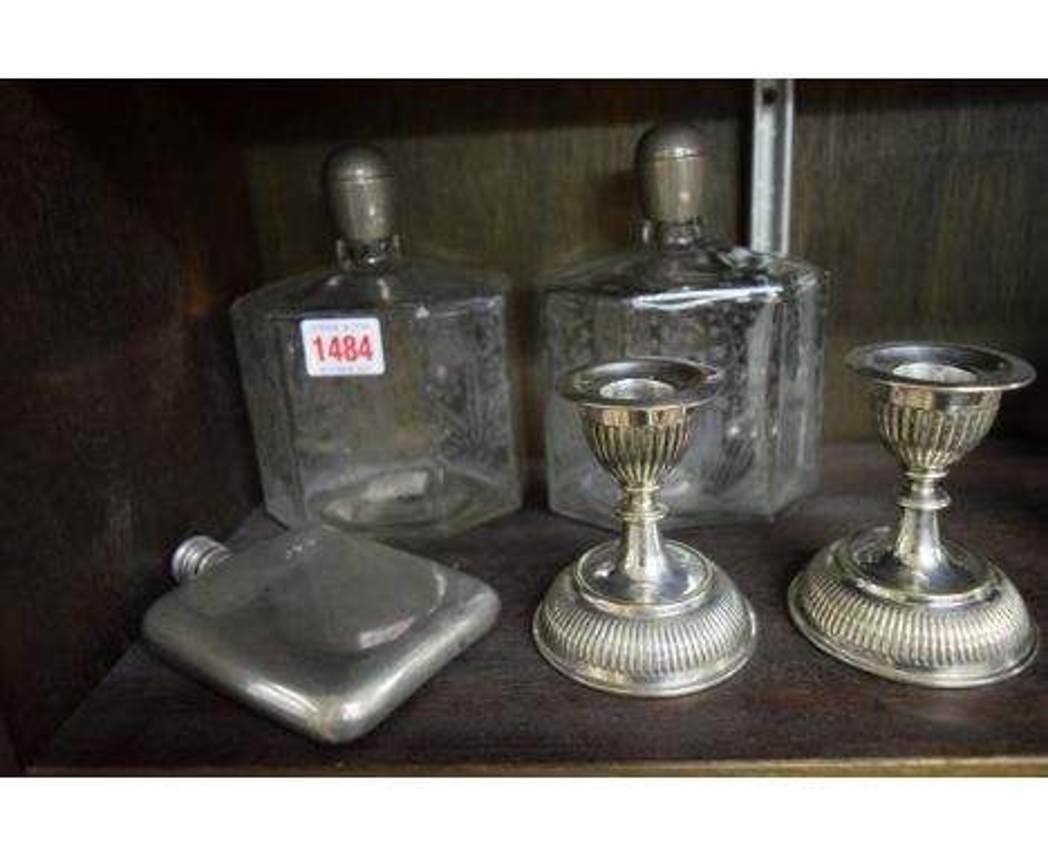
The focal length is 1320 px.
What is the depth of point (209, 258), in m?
0.62
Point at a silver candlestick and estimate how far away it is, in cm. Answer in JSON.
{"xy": [910, 559], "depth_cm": 51.4}
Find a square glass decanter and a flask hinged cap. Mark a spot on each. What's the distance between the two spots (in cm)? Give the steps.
Square glass decanter: at (702, 330), depth ≈ 62.5 cm
Flask hinged cap: at (361, 193), depth ≈ 58.6 cm
Offset in the image plane ≈ 16.7 cm
Depth offset = 62.5 - 58.6 = 3.9 cm
Total distance = sqrt(offset in the image plane^2 + depth offset^2) = sqrt(16.7^2 + 3.9^2) = 17.1 cm
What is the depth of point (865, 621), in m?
0.51
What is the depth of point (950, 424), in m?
0.48
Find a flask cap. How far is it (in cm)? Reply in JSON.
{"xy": [672, 171], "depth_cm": 58.1}
